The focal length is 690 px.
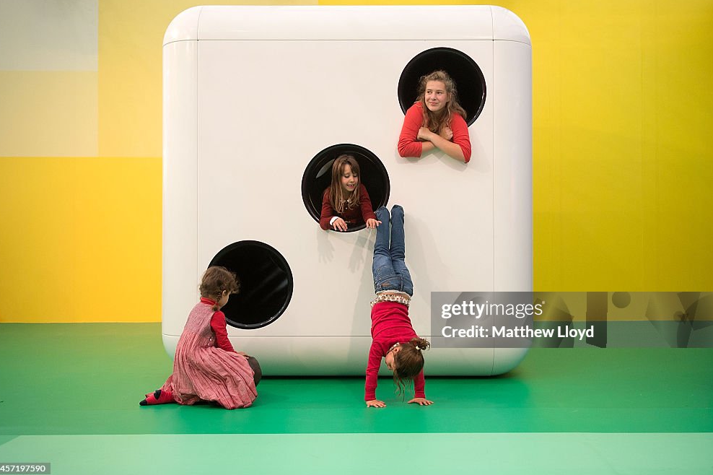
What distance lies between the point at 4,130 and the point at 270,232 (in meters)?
4.24

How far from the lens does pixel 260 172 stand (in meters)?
4.20

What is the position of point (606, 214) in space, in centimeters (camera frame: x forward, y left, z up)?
(692, -249, 23)

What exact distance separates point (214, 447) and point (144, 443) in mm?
316

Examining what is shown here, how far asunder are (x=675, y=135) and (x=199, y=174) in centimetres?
497

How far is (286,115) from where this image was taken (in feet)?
13.8

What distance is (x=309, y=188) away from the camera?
14.7 ft

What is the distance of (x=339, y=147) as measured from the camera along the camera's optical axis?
420cm

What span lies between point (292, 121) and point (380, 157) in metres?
0.58

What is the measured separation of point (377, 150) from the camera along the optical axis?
4.20m

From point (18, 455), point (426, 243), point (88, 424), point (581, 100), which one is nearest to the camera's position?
point (18, 455)

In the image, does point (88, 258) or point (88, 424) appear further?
point (88, 258)

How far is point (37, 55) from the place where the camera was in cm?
699

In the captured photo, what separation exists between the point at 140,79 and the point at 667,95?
17.3 ft

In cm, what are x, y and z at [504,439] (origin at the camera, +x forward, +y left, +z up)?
(299, -64, -87)

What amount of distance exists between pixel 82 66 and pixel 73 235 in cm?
170

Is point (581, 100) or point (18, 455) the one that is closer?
point (18, 455)

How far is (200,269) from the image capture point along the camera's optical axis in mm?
4183

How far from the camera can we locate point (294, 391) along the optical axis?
3.98m

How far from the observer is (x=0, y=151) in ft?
23.0

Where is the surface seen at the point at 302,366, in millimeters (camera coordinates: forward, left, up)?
(4239, 328, -786)

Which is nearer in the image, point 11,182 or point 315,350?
point 315,350

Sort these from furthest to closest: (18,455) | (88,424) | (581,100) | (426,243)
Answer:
(581,100)
(426,243)
(88,424)
(18,455)
